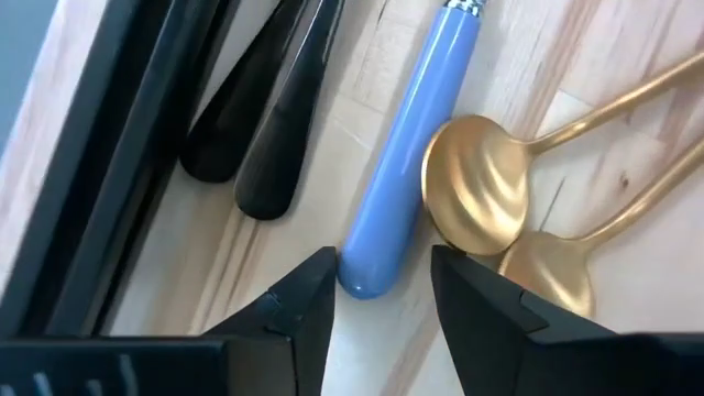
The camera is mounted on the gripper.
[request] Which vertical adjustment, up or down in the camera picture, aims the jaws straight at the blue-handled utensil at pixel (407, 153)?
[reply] up
